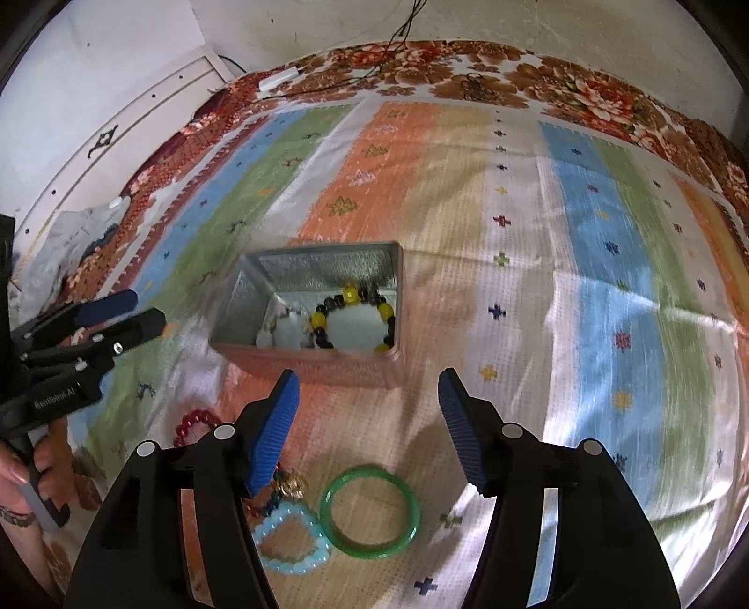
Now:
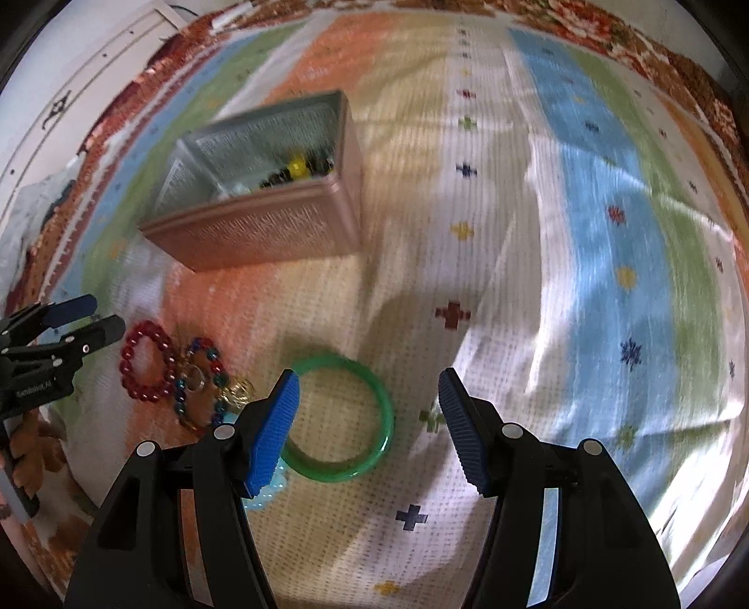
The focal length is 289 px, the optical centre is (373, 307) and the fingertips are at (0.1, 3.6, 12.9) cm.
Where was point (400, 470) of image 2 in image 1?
[420, 554]
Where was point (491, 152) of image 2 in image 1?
[520, 292]
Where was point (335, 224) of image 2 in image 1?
[389, 370]
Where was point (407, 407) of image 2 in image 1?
[430, 510]
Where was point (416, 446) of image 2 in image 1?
[435, 538]
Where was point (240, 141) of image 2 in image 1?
[300, 265]
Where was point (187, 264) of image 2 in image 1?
[244, 368]
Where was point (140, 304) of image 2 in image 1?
[196, 390]
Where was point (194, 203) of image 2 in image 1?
[253, 311]
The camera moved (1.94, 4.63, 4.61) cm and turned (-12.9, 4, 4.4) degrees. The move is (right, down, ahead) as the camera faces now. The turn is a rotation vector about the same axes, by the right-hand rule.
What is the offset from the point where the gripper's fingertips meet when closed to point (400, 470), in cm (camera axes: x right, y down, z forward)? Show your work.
Same point in image 1: (420, 554)
Lens distortion: too large to triangulate
Depth by eye ≈ 13.5 cm
Right of the camera ≈ 1.4 cm
Down from the camera ≈ 8.6 cm
From the fingertips = (right, down, depth) - fingertips = (1.4, 8.6, 13.5) - (0.1, 3.6, 12.9) = (1.3, 5.0, 0.6) cm
Would closing now pinch that exact spot? no
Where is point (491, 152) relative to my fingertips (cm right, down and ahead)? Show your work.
Same point in image 1: (520, 292)
Lens distortion: too large to triangulate
Depth by eye ≈ 19.4 cm
Right of the camera ≈ 9.5 cm
Down from the camera ≈ -12.4 cm
From the fingertips = (right, down, depth) - fingertips = (9.5, -12.4, 19.4) - (0.1, 3.6, 12.9) = (9.4, -16.0, 6.5) cm
Would closing now pinch that exact spot? no
